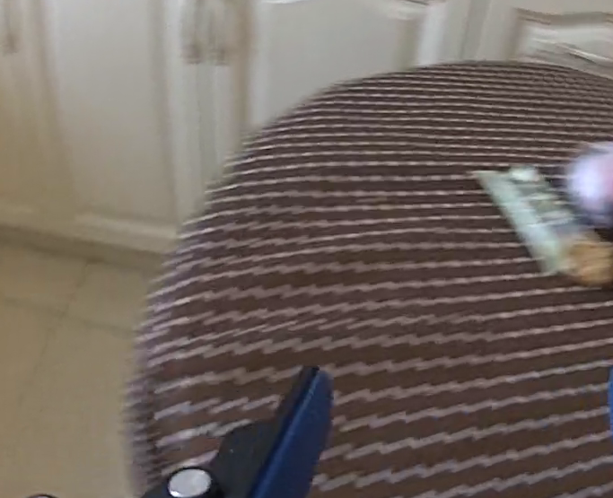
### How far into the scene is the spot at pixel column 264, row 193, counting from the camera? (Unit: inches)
about 11.9 inches

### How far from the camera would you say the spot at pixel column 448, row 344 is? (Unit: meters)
about 0.227 meters

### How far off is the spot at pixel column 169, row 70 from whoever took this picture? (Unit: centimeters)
about 87.8 centimeters

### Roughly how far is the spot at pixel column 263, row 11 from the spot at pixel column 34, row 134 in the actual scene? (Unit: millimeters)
about 572 millimeters

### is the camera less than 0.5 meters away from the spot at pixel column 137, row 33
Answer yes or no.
no

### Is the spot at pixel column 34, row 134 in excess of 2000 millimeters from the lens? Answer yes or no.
no

